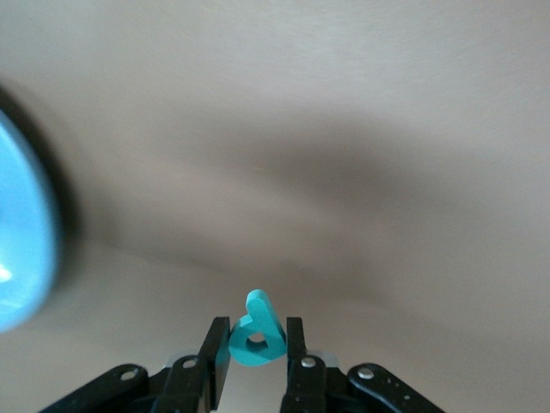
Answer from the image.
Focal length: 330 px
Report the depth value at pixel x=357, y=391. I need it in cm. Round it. 10
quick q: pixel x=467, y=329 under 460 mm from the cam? Yes
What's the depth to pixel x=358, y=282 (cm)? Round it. 21
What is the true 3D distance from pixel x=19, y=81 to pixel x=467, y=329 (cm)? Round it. 32
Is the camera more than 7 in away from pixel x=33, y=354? Yes
